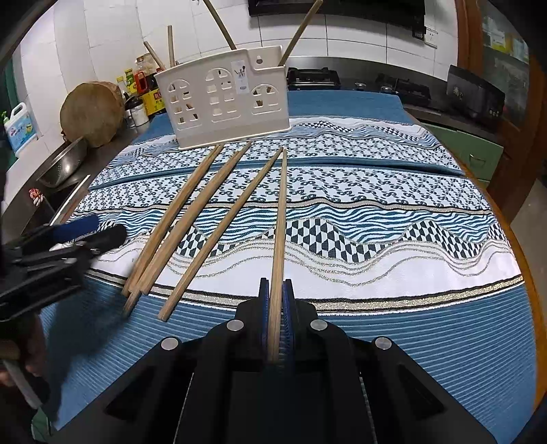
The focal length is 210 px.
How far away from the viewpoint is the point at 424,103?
1.876 feet

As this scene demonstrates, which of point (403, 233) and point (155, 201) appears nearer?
point (403, 233)

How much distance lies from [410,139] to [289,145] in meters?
0.208

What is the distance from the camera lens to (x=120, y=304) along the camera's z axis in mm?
146

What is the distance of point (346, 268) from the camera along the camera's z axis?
0.486 feet

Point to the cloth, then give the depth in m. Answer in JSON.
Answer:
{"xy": [393, 212], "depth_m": 0.177}

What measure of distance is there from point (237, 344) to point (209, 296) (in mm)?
85

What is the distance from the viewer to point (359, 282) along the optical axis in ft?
0.459

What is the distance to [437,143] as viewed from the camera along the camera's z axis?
0.248 meters

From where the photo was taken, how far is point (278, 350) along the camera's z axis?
11.0 centimetres

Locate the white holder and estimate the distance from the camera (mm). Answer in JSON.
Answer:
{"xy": [222, 99], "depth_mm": 253}

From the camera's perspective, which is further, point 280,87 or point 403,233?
point 280,87

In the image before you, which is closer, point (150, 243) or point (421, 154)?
point (150, 243)

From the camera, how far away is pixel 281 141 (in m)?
0.280

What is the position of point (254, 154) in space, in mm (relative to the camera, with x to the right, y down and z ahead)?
(-23, -101, 262)

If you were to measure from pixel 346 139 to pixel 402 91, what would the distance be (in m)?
0.712

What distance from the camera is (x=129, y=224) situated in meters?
0.214

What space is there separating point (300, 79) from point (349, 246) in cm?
79.3

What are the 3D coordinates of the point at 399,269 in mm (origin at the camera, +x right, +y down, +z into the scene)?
(98, 29, 141)
